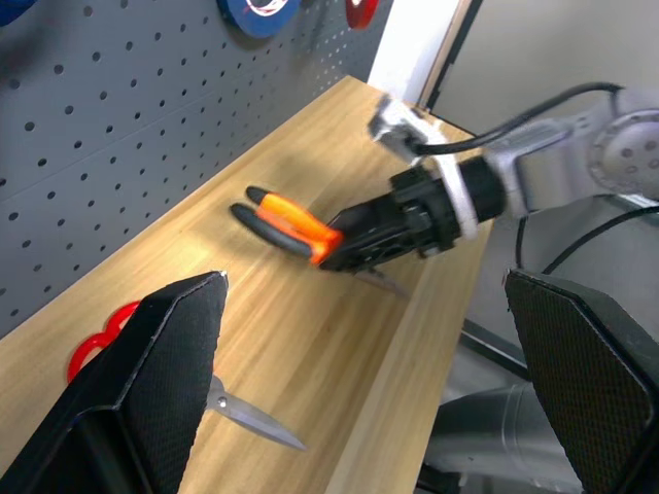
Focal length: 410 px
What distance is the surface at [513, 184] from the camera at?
0.291 m
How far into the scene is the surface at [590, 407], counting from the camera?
0.069 m
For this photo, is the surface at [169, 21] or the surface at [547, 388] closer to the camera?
The surface at [547, 388]
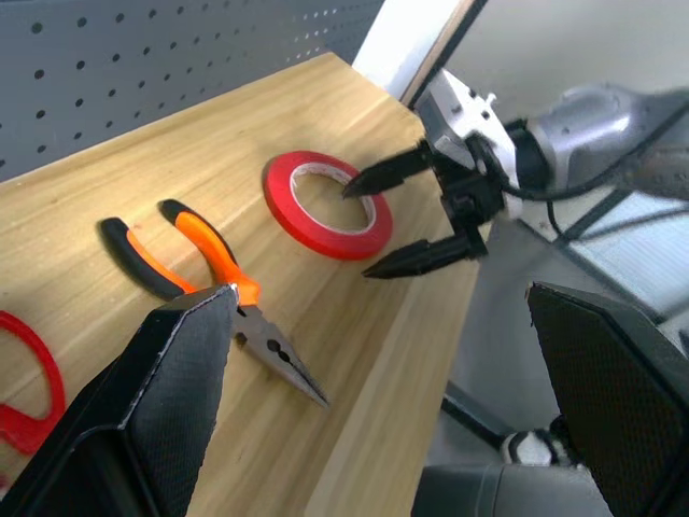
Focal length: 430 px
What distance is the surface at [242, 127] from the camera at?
0.371 m
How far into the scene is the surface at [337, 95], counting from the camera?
0.499 m
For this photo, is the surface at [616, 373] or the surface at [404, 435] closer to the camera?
The surface at [616, 373]
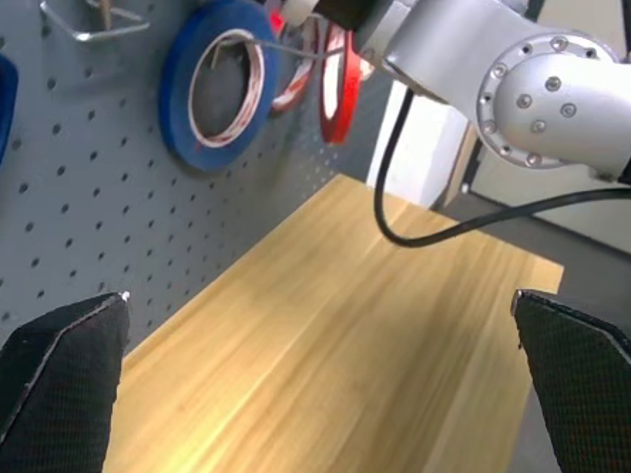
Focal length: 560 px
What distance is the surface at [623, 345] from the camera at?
0.077 m
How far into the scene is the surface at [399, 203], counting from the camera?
0.701 m
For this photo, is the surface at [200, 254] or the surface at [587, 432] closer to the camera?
The surface at [587, 432]
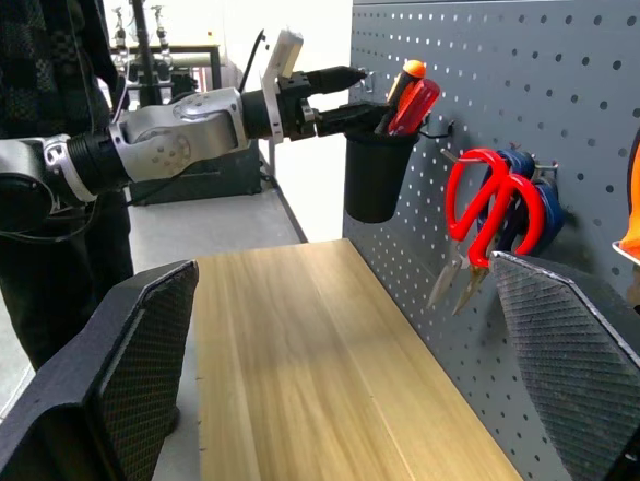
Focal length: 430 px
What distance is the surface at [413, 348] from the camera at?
0.549 m
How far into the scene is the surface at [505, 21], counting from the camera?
0.343 m
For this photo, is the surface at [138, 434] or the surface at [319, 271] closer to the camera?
The surface at [138, 434]
